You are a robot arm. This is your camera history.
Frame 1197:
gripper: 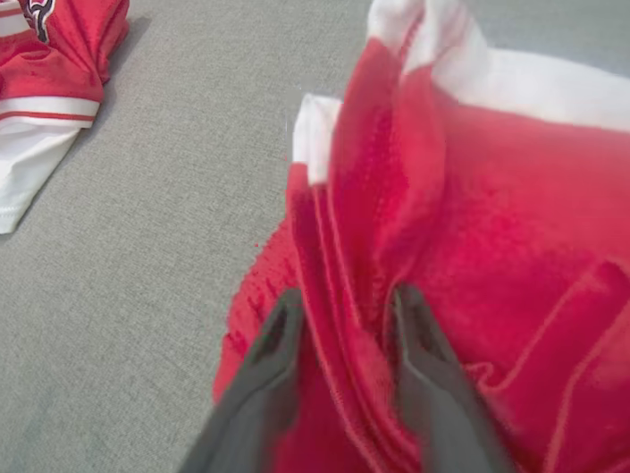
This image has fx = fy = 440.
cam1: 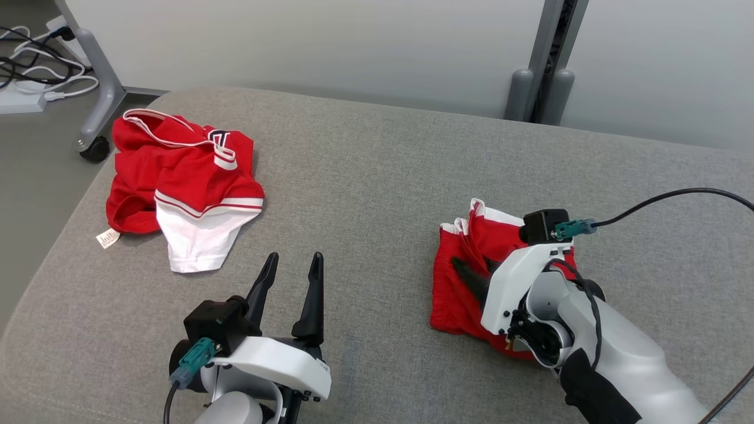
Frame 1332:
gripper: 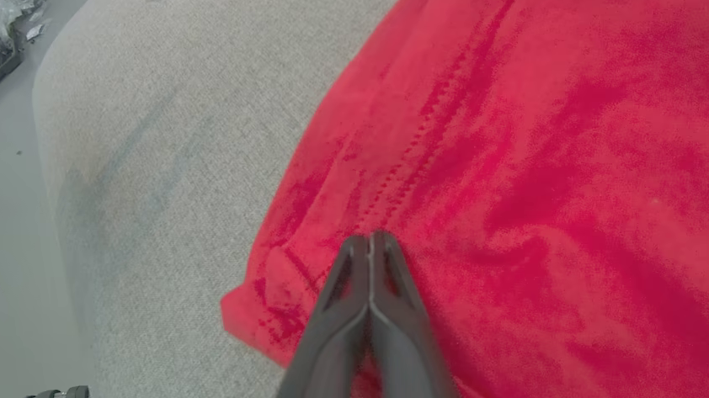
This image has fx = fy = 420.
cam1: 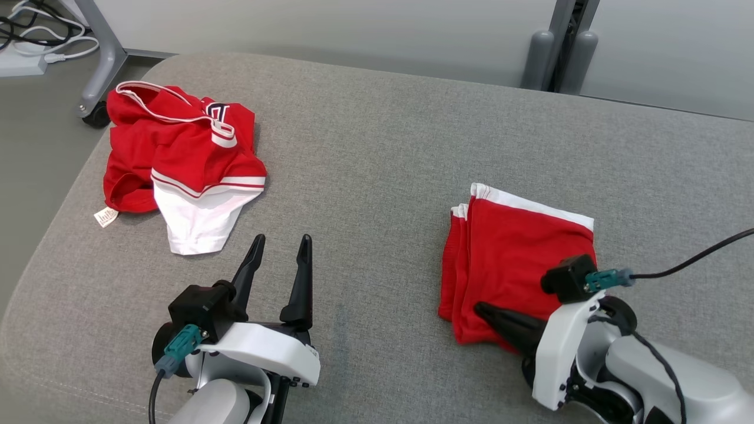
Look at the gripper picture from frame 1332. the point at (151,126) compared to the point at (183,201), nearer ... the point at (183,201)
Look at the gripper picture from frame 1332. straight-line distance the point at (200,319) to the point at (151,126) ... 12.8 centimeters
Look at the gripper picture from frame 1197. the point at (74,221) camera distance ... 26.4 centimeters
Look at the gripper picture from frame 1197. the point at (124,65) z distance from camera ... 32.9 centimeters
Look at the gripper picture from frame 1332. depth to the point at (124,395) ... 16.2 centimeters
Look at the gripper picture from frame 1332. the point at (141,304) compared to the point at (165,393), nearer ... the point at (165,393)
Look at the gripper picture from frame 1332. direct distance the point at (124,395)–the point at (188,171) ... 9.8 centimeters
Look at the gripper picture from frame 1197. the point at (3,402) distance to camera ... 23.6 centimeters
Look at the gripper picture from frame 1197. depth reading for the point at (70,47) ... 30.3 centimeters
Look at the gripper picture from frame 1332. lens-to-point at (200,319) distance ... 15.6 centimeters
